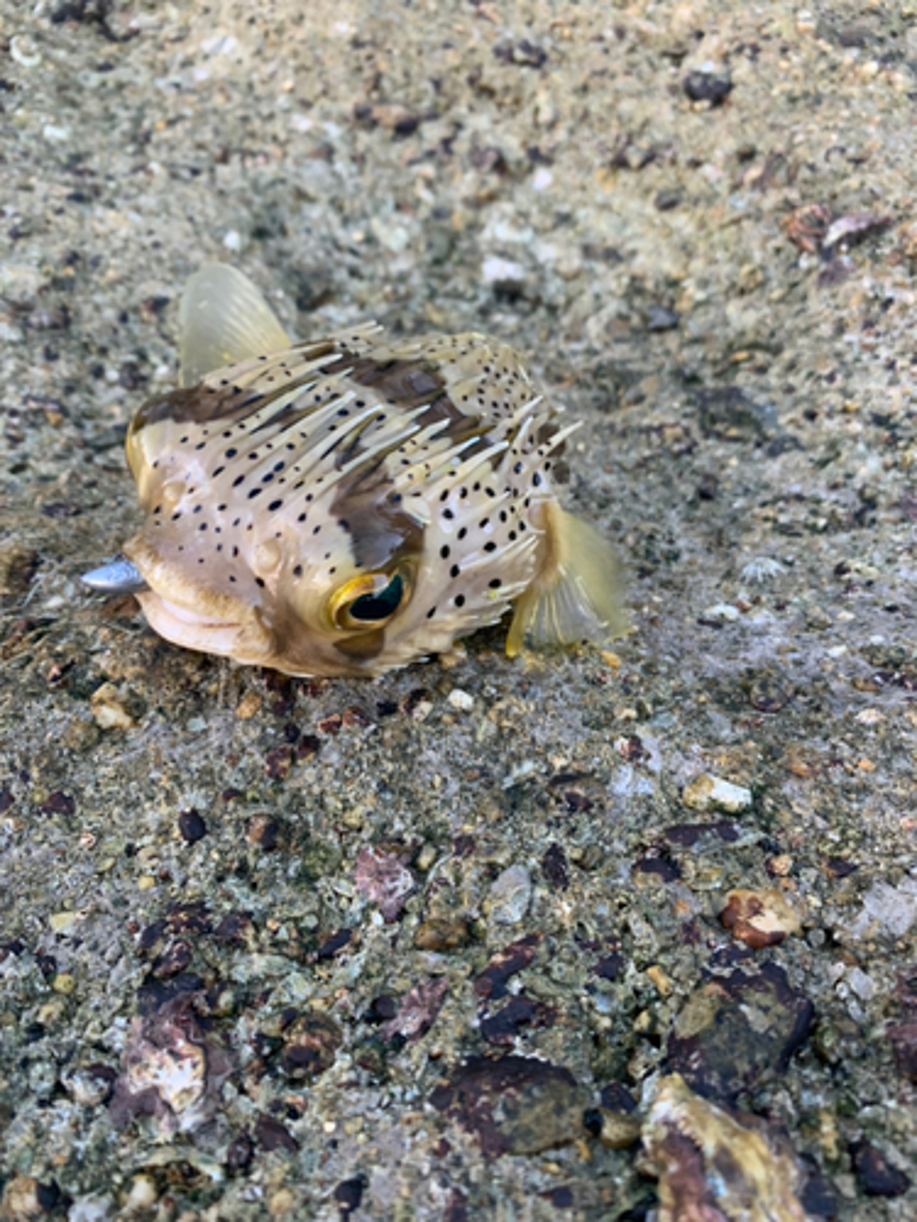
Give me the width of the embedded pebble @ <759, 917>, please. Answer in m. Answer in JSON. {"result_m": 0.021}
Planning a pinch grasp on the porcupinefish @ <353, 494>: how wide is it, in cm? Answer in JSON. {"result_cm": 10.1}
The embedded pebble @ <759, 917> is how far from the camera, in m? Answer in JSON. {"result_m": 0.347}
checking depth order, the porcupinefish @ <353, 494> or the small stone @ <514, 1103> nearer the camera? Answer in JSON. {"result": "small stone"}
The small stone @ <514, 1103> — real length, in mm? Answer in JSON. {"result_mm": 36}
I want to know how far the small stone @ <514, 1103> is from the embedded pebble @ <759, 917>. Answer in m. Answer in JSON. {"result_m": 0.082}
